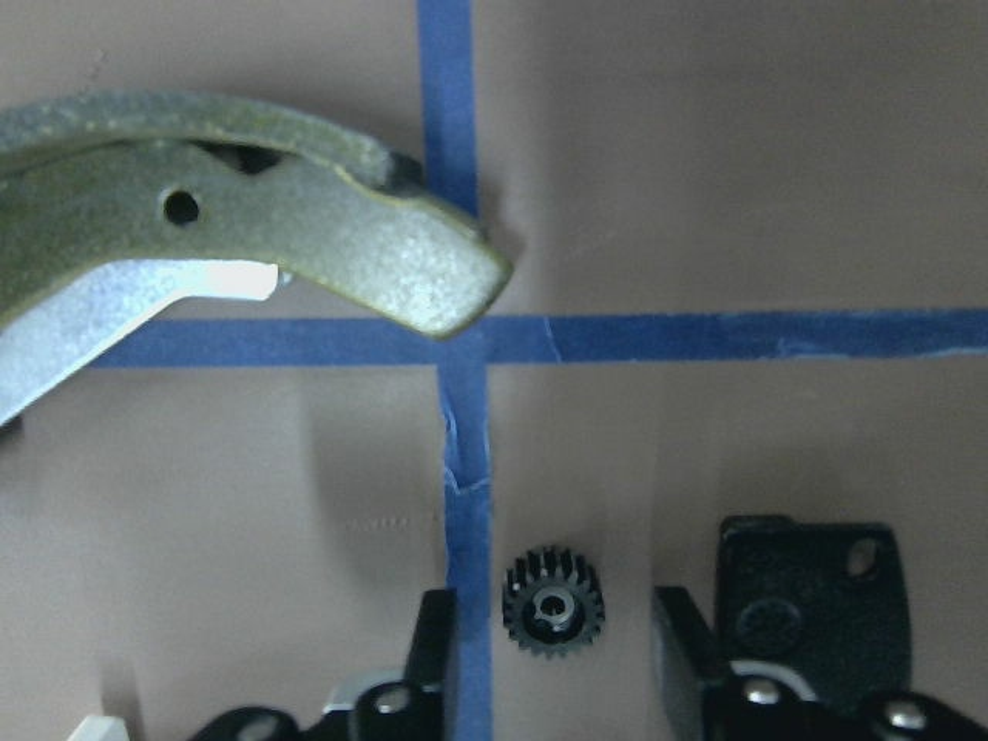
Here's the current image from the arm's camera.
What two moves in the plane normal to the approach direction would put the TCP in line with the small black toothed bearing gear at column 550, row 595? Answer: Left 0.0 in, up 0.4 in
How far away from the viewer does the small black toothed bearing gear at column 550, row 595 sit? Answer: 6.0 in
